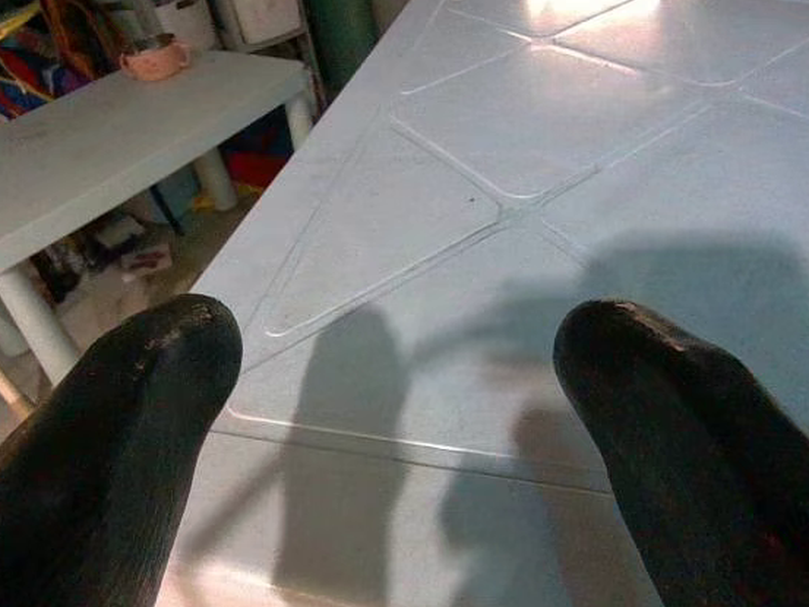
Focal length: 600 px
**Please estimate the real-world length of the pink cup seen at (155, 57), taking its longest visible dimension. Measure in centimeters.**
13.2 centimeters.

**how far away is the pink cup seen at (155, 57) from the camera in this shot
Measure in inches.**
43.3 inches.

